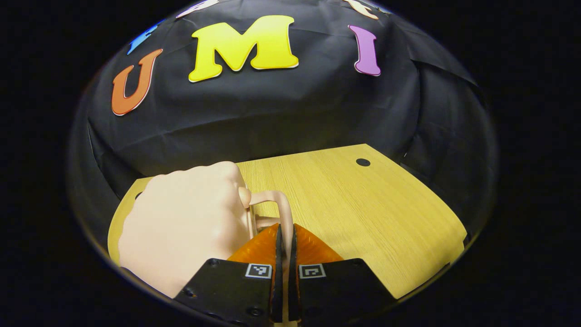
I'm trying to tell which is farther from the camera, the thin loop handle seen at x=285, y=209 or the wooden table seen at x=363, y=204. wooden table
Does the point at x=322, y=87 lie beyond 68cm of the camera? (yes/no) No
How far from the camera would you say the pale beige suitcase seen at x=181, y=227 is (centimetres)? Leave out the unit. 9.6
Tell me how far into the scene the point at x=289, y=198 sits, measured from the camera. Use centimetres. Leave out the unit. 33.1
